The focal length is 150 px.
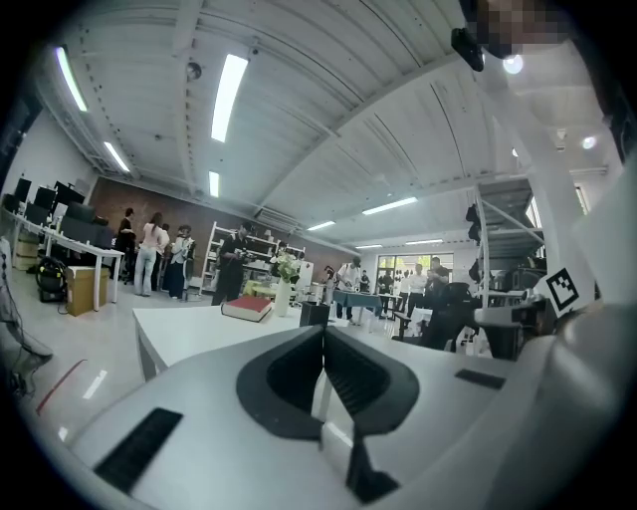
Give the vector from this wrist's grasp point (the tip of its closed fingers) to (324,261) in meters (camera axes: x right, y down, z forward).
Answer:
(0.157, 0.204, 5.247)

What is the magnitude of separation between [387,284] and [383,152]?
3817 mm

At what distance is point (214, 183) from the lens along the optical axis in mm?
2552

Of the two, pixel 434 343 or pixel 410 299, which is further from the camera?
pixel 410 299

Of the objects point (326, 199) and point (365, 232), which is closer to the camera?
point (326, 199)

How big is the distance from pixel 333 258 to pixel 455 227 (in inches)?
158.77

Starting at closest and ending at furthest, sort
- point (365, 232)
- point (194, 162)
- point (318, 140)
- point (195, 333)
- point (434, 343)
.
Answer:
1. point (195, 333)
2. point (434, 343)
3. point (318, 140)
4. point (194, 162)
5. point (365, 232)

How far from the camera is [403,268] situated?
473.6 cm

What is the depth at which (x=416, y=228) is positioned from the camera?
13.767 feet

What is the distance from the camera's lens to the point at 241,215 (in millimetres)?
4588

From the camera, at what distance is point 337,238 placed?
5.652 m

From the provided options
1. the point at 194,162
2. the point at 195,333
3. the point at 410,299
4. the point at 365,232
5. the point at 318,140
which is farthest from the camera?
the point at 365,232

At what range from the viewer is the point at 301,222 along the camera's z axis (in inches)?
197.16

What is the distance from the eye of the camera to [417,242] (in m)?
4.494

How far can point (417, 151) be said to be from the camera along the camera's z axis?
5.664 feet

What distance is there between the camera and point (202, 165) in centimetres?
249.1

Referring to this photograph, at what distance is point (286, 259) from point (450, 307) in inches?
51.50

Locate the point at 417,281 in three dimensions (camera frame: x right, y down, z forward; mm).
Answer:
(2496, 698, 3444)

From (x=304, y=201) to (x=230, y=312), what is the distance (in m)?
3.665

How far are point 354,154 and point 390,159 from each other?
57.4 centimetres

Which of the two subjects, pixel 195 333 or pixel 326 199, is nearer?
pixel 195 333

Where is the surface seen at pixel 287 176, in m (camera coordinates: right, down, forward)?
(-0.615, -1.438, 2.570)

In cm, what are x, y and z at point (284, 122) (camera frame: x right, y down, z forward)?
(-48.8, -178.6, 161.0)

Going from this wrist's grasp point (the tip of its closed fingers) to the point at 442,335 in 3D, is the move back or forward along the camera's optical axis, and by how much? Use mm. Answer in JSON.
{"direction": "forward", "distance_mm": 832}

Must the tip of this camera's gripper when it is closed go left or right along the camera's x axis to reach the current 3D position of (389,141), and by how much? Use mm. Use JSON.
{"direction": "right", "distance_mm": 954}

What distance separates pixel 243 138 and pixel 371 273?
16.880 feet

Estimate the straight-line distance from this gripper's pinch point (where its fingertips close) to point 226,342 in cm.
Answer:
42.5
